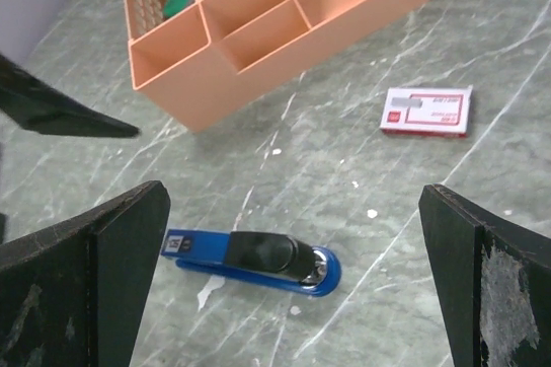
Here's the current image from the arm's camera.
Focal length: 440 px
[request] Work out how long the white-and-red box at (425, 111) is. In inches, please. Tell me briefly.
[reply] It's about 2.7 inches long.
[request] How far away from the viewer does the white-and-red box at (425, 111) sit in inches? Tell me briefly.
[reply] It's roughly 14.0 inches from the lens.
